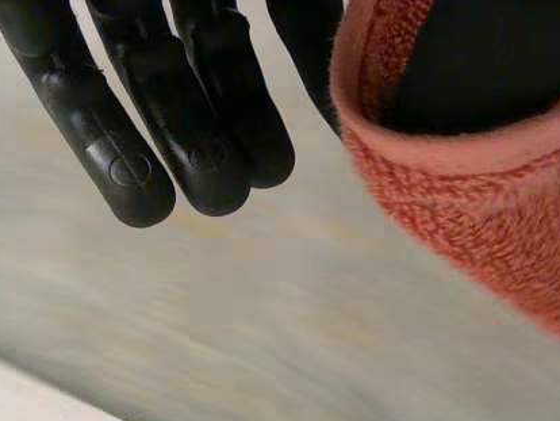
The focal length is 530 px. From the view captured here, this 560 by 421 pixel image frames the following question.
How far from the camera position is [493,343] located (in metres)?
0.49

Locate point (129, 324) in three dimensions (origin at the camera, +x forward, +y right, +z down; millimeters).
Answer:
(539, -154, 116)

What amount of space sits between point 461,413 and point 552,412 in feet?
0.26

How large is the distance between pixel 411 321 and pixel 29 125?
0.45 m

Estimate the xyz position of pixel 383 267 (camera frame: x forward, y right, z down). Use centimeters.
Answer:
(50.8, 9.9, 5.5)

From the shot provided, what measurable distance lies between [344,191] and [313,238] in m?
0.06

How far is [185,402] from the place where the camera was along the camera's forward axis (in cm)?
52.5

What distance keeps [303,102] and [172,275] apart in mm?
218

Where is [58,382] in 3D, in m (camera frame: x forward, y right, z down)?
(0.545, -0.230, 0.179)

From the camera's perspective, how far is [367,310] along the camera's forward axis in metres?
0.51

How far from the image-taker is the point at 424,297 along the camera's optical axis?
50.2cm

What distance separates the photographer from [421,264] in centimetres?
50.4

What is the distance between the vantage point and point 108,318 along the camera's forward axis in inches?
21.39

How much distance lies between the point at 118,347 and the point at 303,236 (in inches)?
8.73

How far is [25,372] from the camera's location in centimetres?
55.1

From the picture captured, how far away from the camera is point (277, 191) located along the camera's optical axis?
0.53 m

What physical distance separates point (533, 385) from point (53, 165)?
1.737ft

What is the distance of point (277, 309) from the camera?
0.52 m
